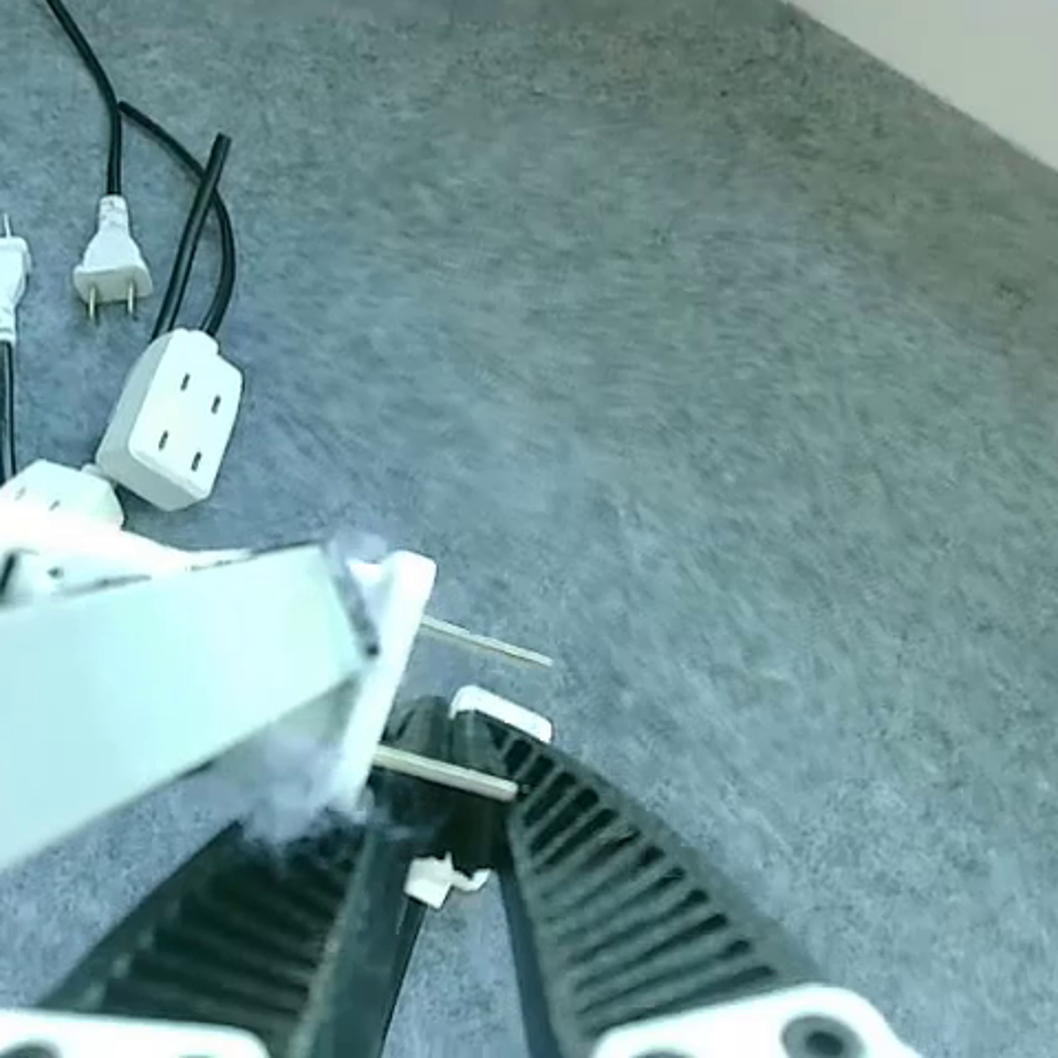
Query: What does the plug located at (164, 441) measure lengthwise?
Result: 54 millimeters
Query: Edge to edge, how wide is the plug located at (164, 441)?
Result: 36 millimeters
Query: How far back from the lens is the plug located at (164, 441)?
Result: 297 millimeters
